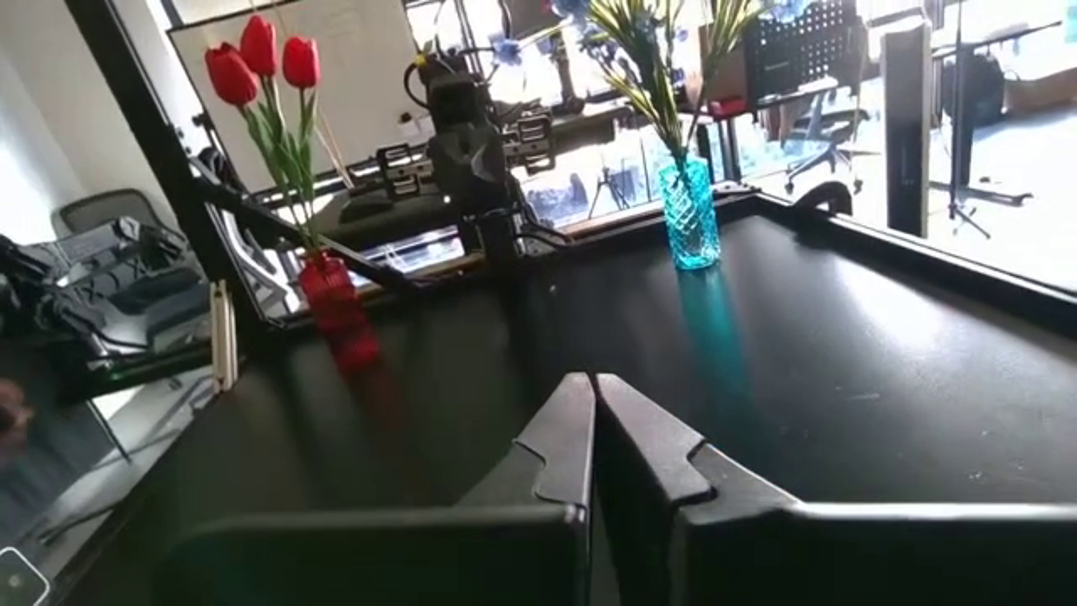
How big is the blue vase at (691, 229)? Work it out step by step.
Real size ≈ 11.2 cm
Opposite edges: (682, 170), (698, 268)
Size in the image = √((698 - 682)² + (268 - 170)²) = 99 px
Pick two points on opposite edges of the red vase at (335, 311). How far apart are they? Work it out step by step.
Real size ≈ 5.2 cm
Opposite edges: (314, 320), (359, 301)
Size in the image = √((359 - 314)² + (320 - 301)²) = 49 px
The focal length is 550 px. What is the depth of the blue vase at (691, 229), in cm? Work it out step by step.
Distance = focal length · real size / size in the image = 550 · 11.2 / 99 = 62.2 cm
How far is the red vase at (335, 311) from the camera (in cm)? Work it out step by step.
Distance = focal length · real size / size in the image = 550 · 5.2 / 49 = 58.4 cm
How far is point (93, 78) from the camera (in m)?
2.924
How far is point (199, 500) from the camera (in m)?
0.441
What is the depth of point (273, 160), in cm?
51.4
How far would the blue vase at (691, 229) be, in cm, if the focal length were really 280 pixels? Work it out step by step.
Distance = focal length · real size / size in the image = 280 · 11.2 / 99 = 31.7 cm
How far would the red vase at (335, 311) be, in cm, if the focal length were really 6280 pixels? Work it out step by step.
Distance = focal length · real size / size in the image = 6280 · 5.2 / 49 = 666.4 cm
